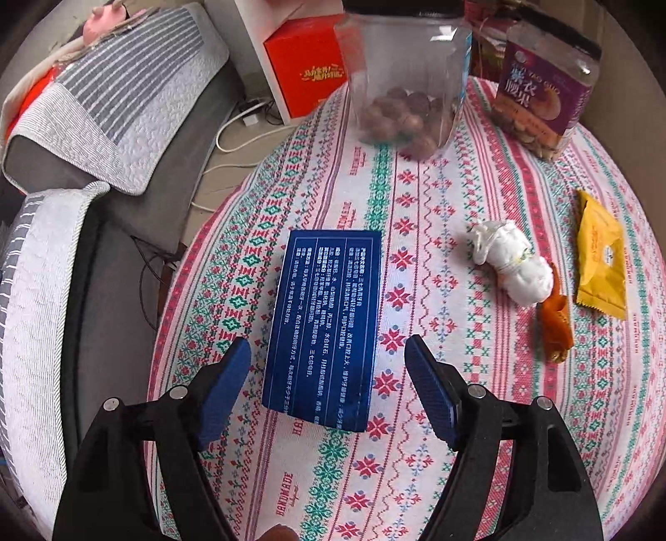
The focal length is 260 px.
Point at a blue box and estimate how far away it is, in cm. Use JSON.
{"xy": [325, 325], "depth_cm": 12.7}
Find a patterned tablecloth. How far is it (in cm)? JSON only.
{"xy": [416, 458], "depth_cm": 12.3}
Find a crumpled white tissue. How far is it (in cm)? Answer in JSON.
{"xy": [512, 262], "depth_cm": 13.2}
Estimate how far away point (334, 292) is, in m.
0.134
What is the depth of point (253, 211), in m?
0.230
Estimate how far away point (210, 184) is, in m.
0.639
